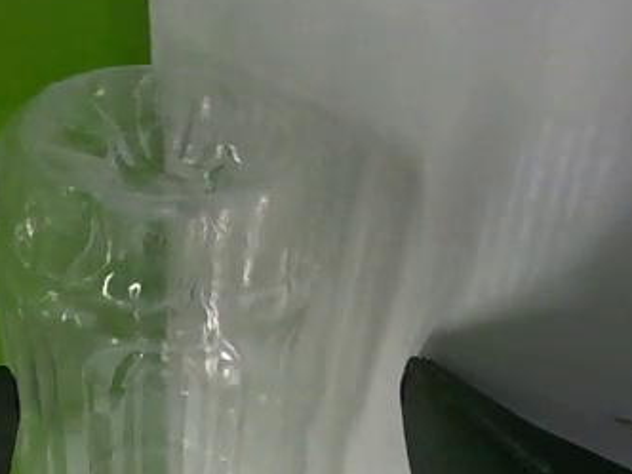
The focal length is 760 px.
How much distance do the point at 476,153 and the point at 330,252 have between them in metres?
0.041

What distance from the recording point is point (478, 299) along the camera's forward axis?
138mm

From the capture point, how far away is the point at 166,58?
17.4cm

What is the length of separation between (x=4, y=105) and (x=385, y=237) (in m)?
0.078

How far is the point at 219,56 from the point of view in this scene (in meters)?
0.162

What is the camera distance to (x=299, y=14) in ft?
0.472

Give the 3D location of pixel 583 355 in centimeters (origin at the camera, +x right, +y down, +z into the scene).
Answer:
(4.4, 2.0, 12.7)

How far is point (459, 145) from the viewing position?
0.427 ft

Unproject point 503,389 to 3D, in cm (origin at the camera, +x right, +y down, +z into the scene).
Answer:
(3.4, 2.8, 14.0)

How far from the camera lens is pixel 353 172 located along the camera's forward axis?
0.485ft

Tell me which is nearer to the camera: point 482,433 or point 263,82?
point 482,433

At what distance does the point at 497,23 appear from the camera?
0.390 ft

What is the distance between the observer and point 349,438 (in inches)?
6.88

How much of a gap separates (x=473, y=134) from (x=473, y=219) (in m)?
0.015

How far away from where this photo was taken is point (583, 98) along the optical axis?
4.49 inches

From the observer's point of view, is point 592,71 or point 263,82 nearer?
point 592,71

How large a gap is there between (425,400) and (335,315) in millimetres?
32

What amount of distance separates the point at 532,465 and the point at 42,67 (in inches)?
4.61

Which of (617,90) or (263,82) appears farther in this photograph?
(263,82)

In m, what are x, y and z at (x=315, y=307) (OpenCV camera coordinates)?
(-0.001, 0.016, 0.166)

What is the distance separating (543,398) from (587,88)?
0.054 m
